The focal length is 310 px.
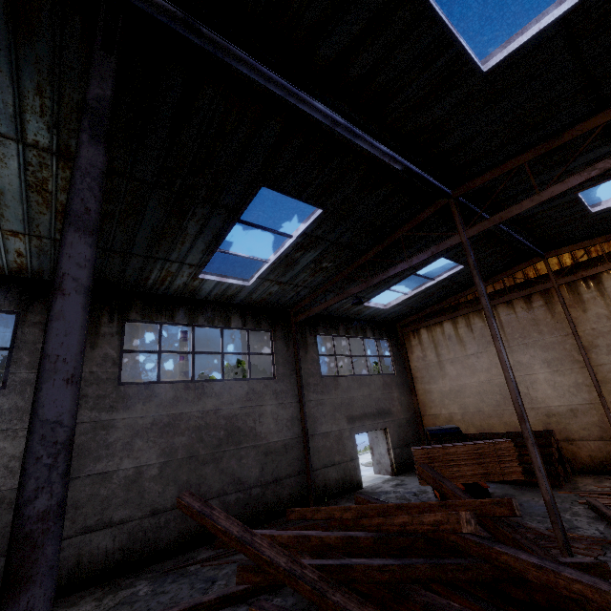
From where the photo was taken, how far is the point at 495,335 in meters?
7.13

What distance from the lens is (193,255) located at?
909 cm

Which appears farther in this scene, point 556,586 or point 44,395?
point 556,586

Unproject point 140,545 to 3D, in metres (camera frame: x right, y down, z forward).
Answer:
(-4.45, 6.48, 8.25)

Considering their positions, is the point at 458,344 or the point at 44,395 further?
the point at 458,344

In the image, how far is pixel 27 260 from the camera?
8.02m

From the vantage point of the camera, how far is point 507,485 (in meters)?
11.4

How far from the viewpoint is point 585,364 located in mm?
11766

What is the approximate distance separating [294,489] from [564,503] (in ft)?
27.9

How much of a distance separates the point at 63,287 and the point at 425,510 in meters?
6.45

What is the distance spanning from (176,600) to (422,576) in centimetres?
543

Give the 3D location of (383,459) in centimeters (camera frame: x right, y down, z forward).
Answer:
(392, 778, 1541)

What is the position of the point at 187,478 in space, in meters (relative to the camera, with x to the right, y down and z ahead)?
(-3.64, 5.34, 9.42)

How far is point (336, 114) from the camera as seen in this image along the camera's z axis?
5855 millimetres

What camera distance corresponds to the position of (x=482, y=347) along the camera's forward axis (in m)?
15.0

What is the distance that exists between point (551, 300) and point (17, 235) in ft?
60.0

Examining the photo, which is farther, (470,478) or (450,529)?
(470,478)

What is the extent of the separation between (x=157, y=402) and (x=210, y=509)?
18.0ft

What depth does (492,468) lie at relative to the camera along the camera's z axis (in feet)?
27.5

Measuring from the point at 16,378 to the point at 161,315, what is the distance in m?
3.96

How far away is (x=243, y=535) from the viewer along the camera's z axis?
4594 millimetres

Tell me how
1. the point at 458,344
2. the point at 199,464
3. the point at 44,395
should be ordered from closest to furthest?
the point at 44,395, the point at 199,464, the point at 458,344

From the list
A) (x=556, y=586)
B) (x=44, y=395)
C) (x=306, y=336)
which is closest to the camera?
(x=44, y=395)
